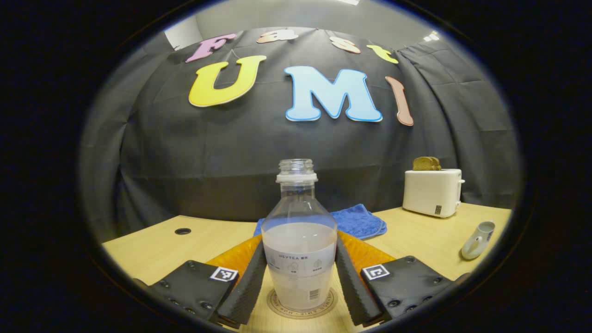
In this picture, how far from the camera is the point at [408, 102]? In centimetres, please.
53.9
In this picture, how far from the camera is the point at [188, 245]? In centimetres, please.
25.4
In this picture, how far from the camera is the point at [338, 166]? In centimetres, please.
47.7
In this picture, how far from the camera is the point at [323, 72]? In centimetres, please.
48.8
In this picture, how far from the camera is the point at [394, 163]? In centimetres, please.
50.7
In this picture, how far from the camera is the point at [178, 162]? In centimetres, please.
42.7
